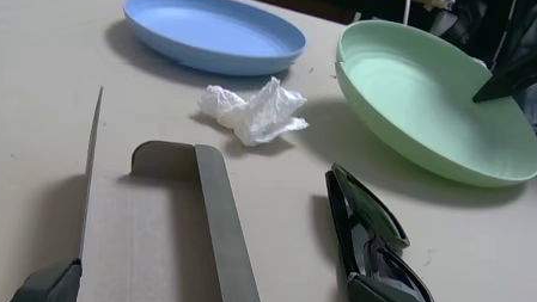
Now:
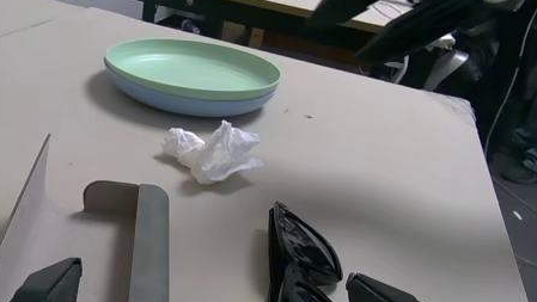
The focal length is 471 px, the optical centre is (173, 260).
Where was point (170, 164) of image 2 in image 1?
[208, 124]
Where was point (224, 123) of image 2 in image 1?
[273, 81]
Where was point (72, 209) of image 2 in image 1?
[119, 172]
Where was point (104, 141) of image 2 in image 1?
[135, 99]
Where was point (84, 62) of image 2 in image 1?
[94, 15]
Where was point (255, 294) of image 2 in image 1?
[325, 261]
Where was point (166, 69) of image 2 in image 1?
[183, 24]
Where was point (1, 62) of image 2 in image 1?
[6, 13]
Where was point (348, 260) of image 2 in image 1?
[407, 225]
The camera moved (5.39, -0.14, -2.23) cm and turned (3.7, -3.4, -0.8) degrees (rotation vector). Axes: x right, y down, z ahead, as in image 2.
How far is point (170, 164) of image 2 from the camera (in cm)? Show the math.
Match in image 1: (208, 124)
Lens distortion: small
Without the rotation = (208, 124) rotated by (-3.7, 3.4, 0.8) degrees = (237, 156)
Parallax in x = 237 - 170 = 67 px
Pixels from centre = 237 - 173 = 64 px
Depth = (focal length * move right - pixels from centre * move ahead) / parallax = (471 * 5.39 - 64 * (-2.23)) / 67 = (2538.69 - (-142.72)) / 67 = 2681.41 / 67 = 40.0 cm
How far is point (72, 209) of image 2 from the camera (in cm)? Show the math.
Match in image 1: (119, 172)
Lens distortion: small
Without the rotation = (119, 172) rotated by (-3.7, 3.4, 0.8) degrees = (149, 203)
Parallax in x = 149 - 72 = 77 px
Pixels from centre = 149 - 173 = -24 px
Depth = (focal length * move right - pixels from centre * move ahead) / parallax = (471 * 5.39 - (-24) * (-2.23)) / 77 = (2538.69 - 53.52) / 77 = 2485.17 / 77 = 32.3 cm
